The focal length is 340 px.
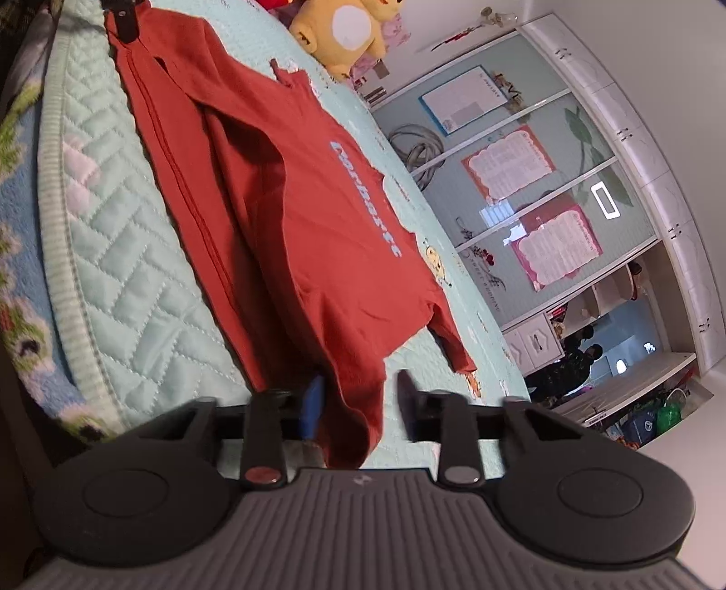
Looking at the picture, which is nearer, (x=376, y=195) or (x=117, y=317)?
(x=117, y=317)

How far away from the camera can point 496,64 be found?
83.29 inches

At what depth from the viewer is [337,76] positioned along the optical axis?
4.174ft

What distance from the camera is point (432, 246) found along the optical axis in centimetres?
91.9

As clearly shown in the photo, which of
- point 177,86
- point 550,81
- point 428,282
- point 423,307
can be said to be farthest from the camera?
point 550,81

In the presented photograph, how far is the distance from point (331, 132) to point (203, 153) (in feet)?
1.506

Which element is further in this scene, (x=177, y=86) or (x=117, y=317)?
(x=177, y=86)

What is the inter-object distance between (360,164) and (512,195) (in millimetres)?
2033

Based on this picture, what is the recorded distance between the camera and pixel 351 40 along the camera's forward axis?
3.735 feet

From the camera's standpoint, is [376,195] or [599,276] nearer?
[376,195]

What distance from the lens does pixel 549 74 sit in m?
1.977

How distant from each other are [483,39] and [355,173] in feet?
8.480

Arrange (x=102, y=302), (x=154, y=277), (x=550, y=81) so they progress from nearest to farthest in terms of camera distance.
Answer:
(x=102, y=302), (x=154, y=277), (x=550, y=81)

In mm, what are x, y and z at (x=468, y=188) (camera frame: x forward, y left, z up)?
(2384, -786, 818)

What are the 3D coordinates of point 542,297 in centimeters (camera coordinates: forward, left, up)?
(226.7, -133.1, -0.7)

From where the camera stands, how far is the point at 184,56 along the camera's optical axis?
220mm

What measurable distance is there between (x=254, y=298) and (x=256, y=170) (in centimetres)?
11.9

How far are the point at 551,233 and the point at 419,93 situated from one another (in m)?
1.526

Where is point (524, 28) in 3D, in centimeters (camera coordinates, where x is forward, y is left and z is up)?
(192.9, -135.7, 226.0)

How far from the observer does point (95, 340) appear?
9.7 centimetres

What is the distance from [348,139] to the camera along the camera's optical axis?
670mm

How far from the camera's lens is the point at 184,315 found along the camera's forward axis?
13.7cm

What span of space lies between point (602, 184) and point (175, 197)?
276.2 cm
